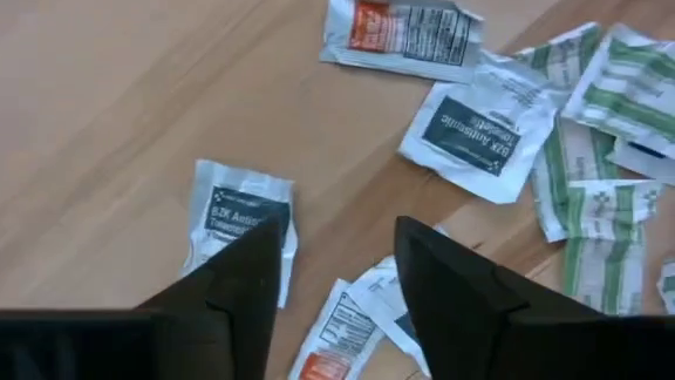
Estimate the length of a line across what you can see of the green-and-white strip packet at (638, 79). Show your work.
Physical span ≈ 3.9 cm
Opposite edges: (617, 136), (654, 40)
Span in the image = √((654 - 617)² + (136 - 40)²) = 103 px
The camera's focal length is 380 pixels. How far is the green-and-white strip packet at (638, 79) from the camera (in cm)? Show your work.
Distance = focal length · physical span / span in the image = 380 · 3.9 / 103 = 14.4 cm
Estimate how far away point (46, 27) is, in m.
0.155
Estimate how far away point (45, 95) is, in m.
0.159
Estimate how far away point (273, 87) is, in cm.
15.9
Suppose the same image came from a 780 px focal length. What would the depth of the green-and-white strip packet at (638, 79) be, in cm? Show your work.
Distance = focal length · physical span / span in the image = 780 · 3.9 / 103 = 29.5 cm
